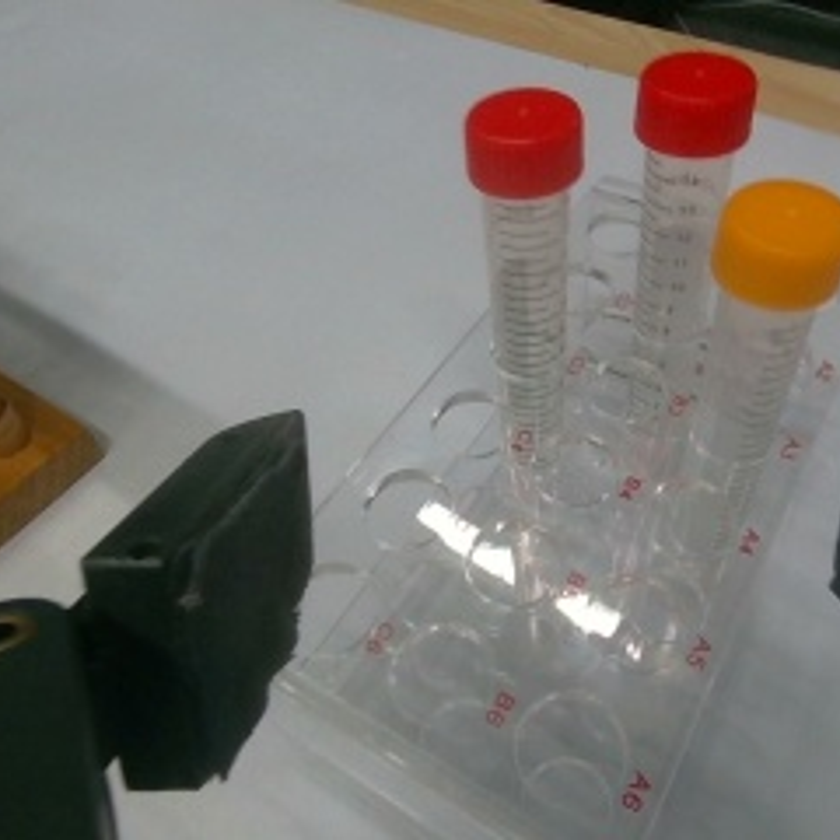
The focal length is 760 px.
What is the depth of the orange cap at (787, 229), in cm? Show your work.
Actual size ≈ 2.0 cm
Opposite edges: (762, 306), (803, 183)
Size in pixels = √((803 - 762)² + (306 - 183)²) = 130 px
Distance = focal length · actual size / size in pixels = 760 · 2.0 / 130 = 11.7 cm
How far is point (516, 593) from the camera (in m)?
0.14
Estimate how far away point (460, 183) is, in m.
0.34
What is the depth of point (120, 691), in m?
0.07
